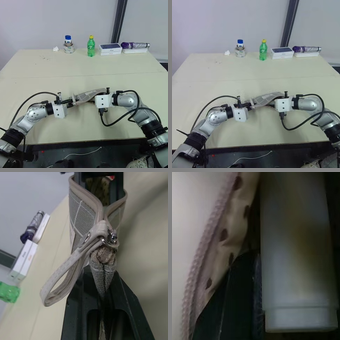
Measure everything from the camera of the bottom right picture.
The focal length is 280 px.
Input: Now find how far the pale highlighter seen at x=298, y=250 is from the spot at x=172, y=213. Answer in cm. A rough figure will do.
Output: 6 cm
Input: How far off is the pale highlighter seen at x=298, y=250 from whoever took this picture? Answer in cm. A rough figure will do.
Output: 9 cm
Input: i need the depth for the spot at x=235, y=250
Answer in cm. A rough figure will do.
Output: 9 cm
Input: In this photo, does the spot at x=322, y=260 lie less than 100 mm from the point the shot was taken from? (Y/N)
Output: Y
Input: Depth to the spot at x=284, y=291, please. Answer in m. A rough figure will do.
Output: 0.08 m
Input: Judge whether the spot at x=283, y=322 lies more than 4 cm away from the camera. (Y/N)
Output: Y
